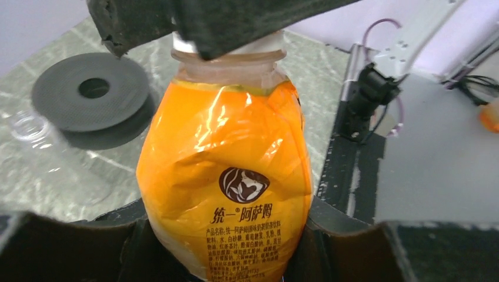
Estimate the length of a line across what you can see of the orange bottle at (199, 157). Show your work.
Actual span: about 4.5 cm
Opposite edges: (140, 159), (308, 156)
Apparent span = sqrt((308 - 140)^2 + (159 - 156)^2) = 168 px
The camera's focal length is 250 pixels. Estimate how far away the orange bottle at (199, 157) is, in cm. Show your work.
Depth = focal length * actual span / apparent span = 250 * 4.5 / 168 = 6.7 cm
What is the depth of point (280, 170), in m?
0.064
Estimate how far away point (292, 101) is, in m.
0.074
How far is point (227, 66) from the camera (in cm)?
6.4
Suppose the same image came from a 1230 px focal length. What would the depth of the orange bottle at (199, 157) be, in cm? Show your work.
Depth = focal length * actual span / apparent span = 1230 * 4.5 / 168 = 32.9 cm
